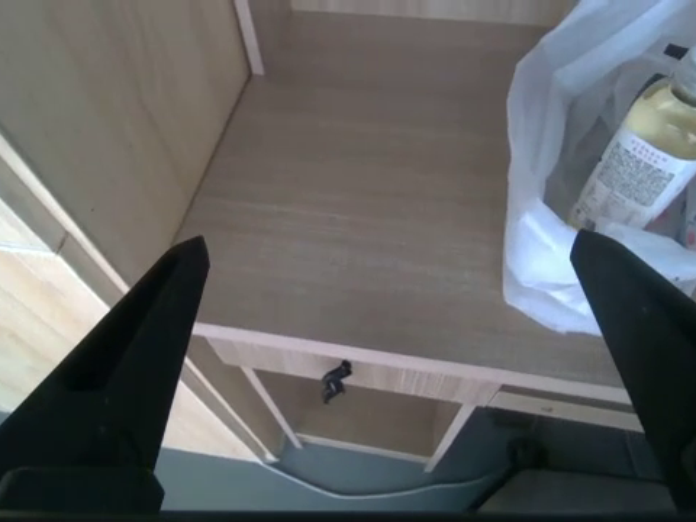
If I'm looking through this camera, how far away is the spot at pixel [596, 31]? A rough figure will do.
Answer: Around 51 centimetres.
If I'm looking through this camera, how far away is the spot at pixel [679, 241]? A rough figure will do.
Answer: Around 39 centimetres.
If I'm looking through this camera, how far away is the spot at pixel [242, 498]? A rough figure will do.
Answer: Around 99 centimetres.
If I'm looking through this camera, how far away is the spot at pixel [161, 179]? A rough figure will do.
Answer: Around 42 centimetres.
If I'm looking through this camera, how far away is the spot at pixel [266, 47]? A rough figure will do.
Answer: Around 59 centimetres.
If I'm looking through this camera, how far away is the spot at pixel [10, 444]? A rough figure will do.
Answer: Around 7 centimetres.
